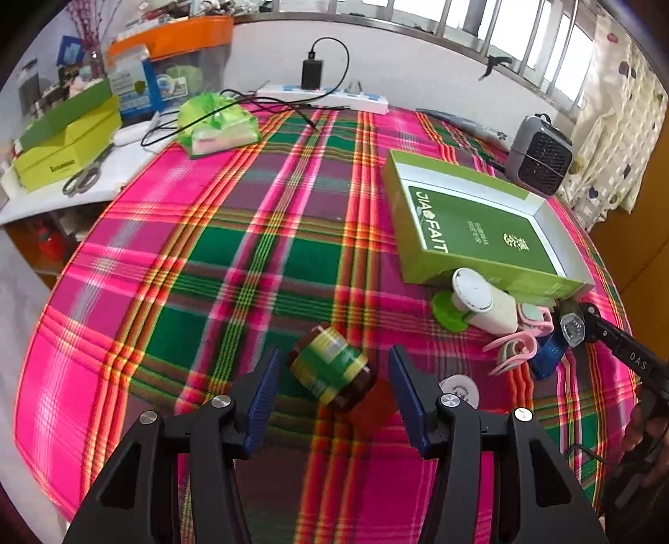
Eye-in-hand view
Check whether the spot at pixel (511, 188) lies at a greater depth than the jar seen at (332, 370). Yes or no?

Yes

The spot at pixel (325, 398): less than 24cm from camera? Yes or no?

Yes

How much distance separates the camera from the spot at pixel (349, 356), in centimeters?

About 12.1cm.

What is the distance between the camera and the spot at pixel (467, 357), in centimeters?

The spot at pixel (467, 357) sits about 15.2cm away.

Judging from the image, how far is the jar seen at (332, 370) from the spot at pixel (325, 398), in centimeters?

It comes to 1.5cm.

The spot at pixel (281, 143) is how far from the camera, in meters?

I'd estimate 0.284m.

